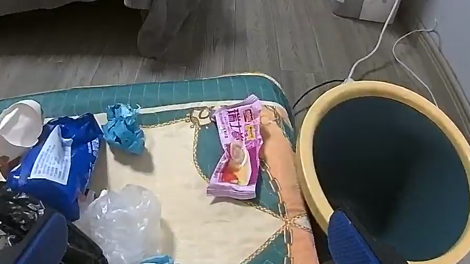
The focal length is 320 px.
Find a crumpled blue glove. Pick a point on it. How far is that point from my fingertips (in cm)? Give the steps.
Where the fingertips would meet: at (199, 214), depth ≈ 12.9 cm
Crumpled blue glove: at (125, 130), depth ≈ 34.5 cm
Ahead = object depth - fingertip depth = 34.5 - 12.9 = 21.6 cm
Right of the fingertips ≈ -7.8 cm
Down from the fingertips ≈ -3.1 cm
Distance = √(ahead² + right² + down²) = √(21.6² + (-7.8)² + (-3.1)²) = 23.2 cm
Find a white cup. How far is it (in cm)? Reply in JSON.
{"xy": [20, 125], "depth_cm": 30.2}
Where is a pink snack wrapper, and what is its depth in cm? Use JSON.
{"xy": [237, 157], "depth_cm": 33.9}
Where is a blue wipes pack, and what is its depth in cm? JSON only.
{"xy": [59, 165], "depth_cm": 28.1}
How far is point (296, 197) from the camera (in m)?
0.325
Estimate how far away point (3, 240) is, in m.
0.219
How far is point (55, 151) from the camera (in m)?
0.299
